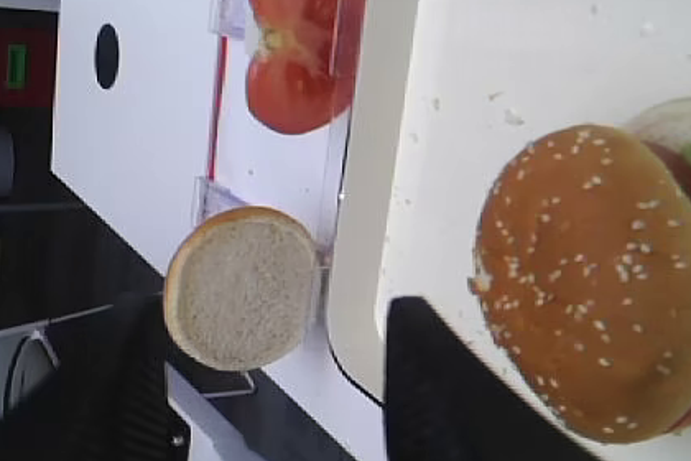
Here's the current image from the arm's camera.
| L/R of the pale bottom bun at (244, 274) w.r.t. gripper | left |
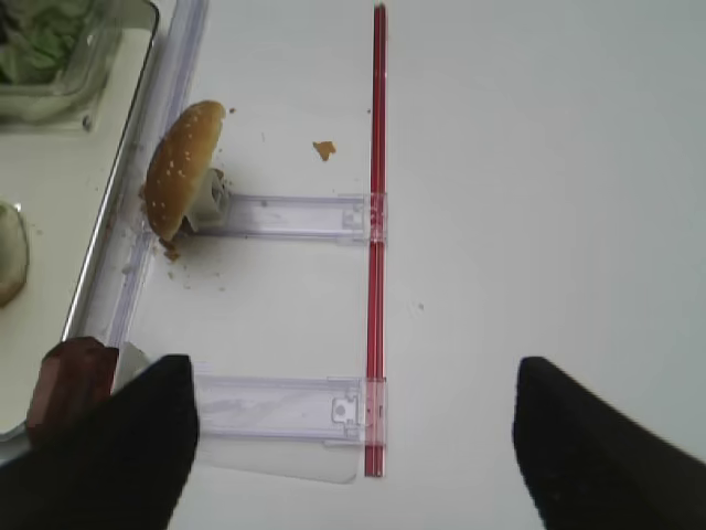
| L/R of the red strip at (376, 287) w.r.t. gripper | right |
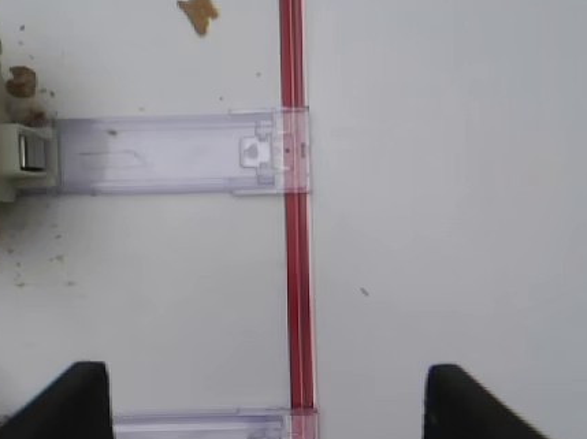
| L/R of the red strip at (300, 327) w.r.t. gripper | right |
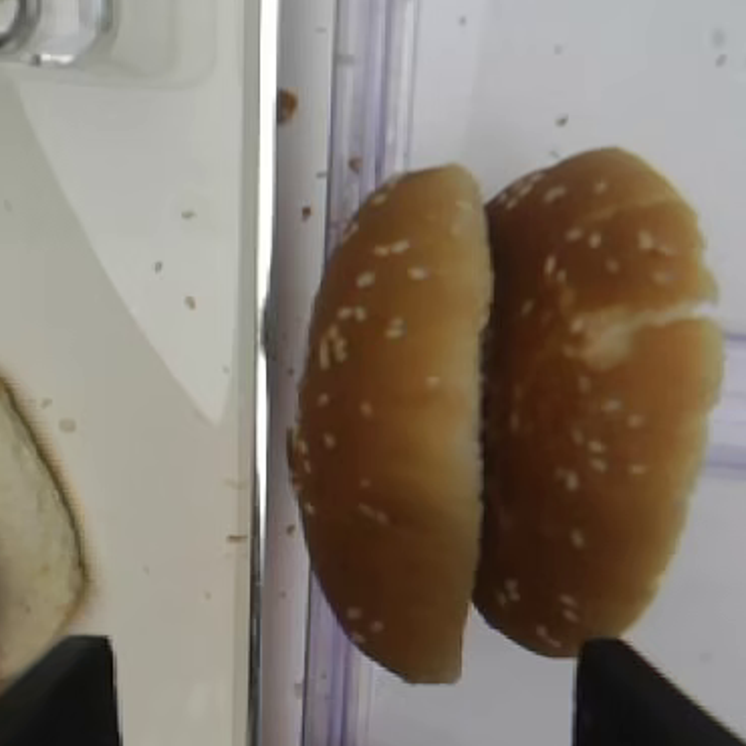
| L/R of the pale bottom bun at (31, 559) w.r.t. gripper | left |
